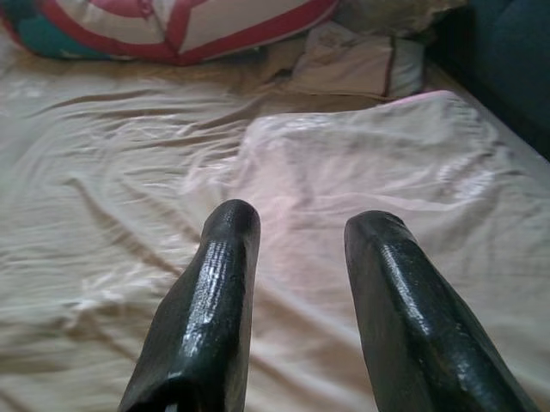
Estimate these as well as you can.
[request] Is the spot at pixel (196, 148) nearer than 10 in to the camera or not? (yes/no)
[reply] no
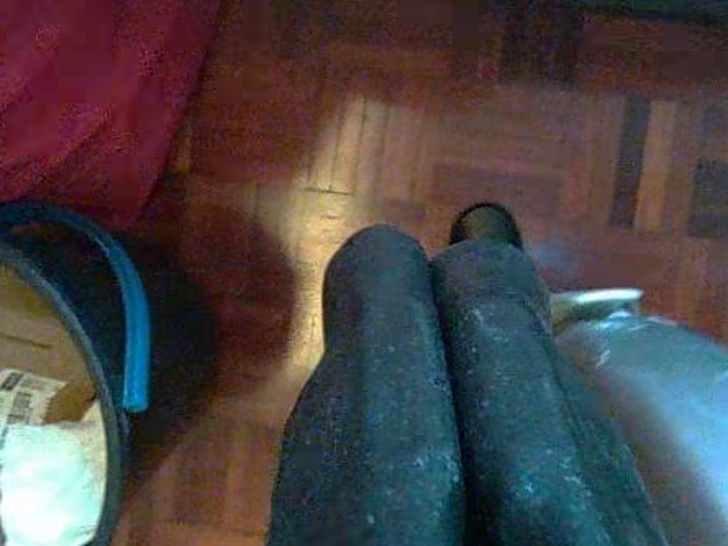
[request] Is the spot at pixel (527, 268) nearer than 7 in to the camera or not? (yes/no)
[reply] yes
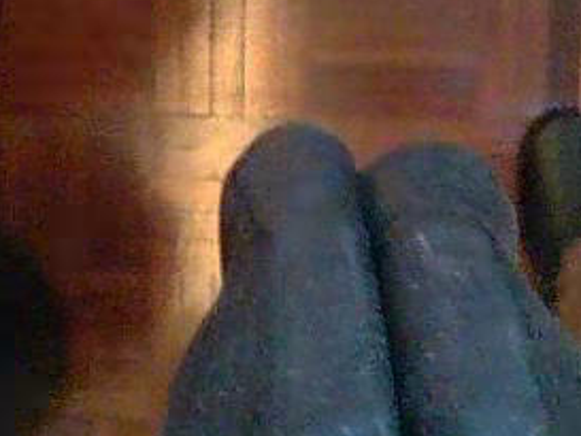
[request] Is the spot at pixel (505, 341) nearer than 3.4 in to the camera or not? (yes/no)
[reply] yes
